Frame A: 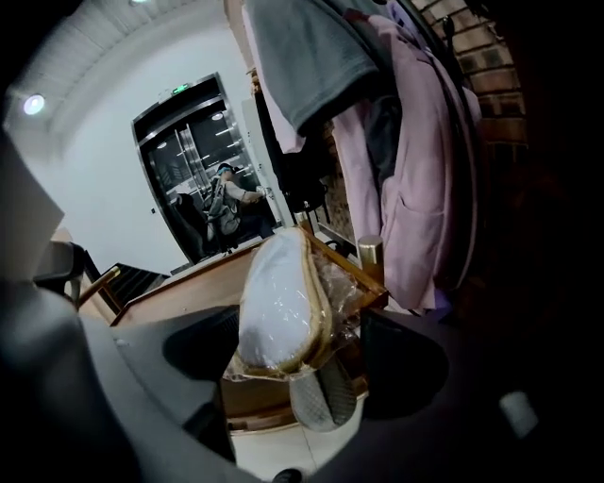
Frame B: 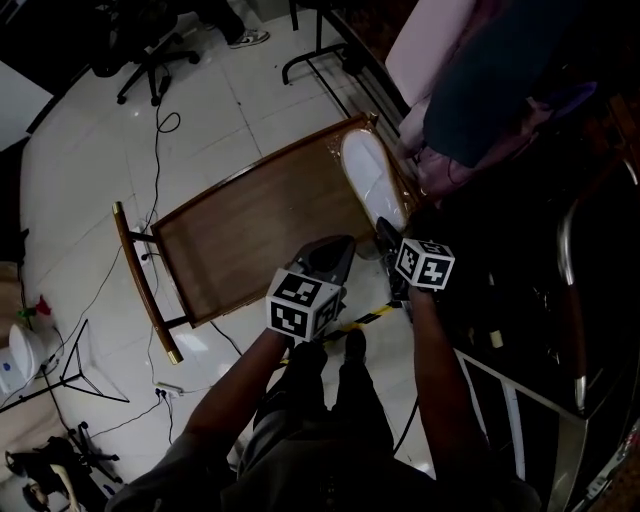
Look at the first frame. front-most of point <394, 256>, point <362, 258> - point <362, 258>
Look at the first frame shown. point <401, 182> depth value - 7.0in
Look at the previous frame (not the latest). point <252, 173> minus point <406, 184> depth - 95.1in
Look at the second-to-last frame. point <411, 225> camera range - 6.1in
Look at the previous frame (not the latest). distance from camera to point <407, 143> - 5.6in
